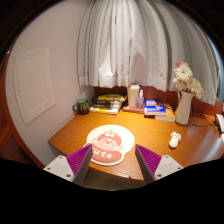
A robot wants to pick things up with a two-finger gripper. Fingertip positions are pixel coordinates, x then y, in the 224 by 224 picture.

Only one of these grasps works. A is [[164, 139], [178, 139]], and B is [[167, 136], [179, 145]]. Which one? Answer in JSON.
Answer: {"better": "B", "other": "finger_hits_object"}

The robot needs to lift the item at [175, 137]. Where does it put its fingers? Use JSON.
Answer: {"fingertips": [[167, 136], [178, 145]]}

